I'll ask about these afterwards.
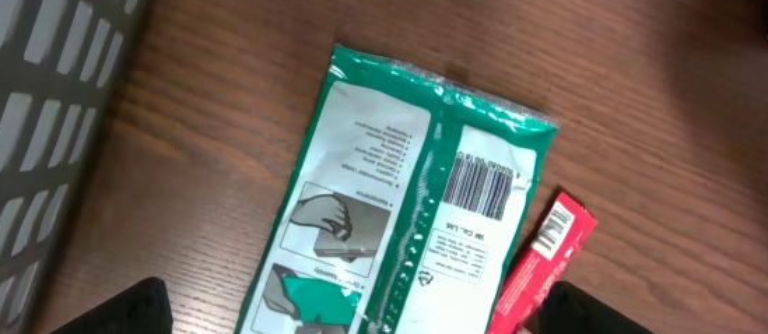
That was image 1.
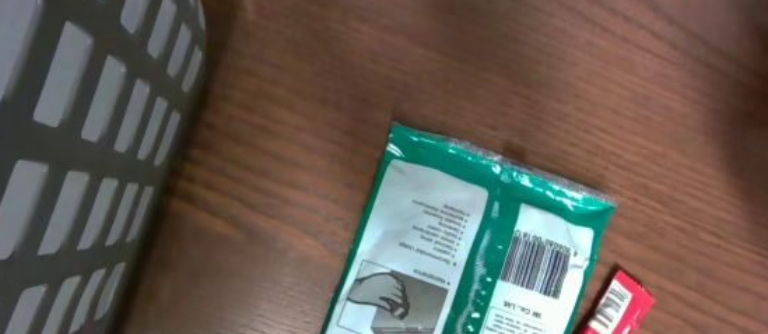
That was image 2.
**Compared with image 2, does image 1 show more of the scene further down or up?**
down

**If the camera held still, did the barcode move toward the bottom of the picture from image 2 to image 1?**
no

